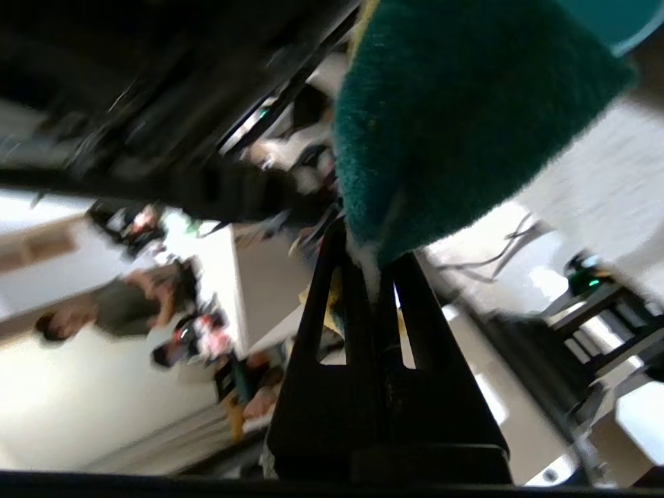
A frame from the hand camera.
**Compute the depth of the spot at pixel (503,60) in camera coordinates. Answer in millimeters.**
90 millimeters

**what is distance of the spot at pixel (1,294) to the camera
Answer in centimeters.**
306.0 centimeters

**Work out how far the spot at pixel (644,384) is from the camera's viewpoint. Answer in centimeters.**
99.9 centimeters

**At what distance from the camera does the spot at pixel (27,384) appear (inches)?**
118.7 inches

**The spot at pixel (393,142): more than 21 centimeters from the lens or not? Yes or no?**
No

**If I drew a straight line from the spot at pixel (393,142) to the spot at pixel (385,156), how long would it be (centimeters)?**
0.3 centimeters

